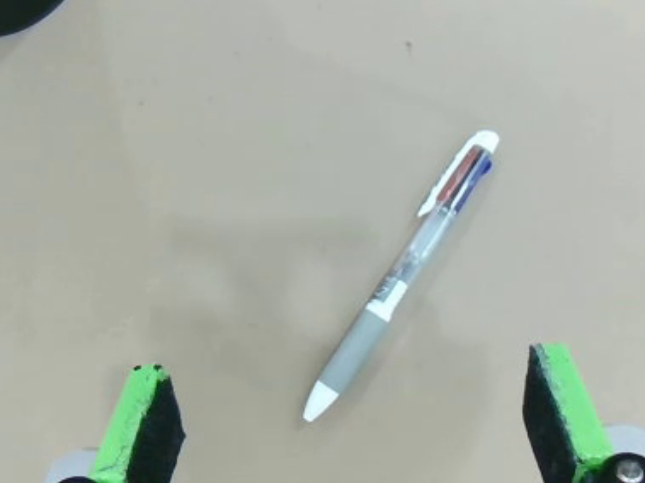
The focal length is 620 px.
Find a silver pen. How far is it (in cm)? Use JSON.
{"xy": [407, 274], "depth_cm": 24.5}
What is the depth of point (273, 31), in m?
0.254
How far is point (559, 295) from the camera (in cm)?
26.0
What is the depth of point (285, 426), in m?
0.240
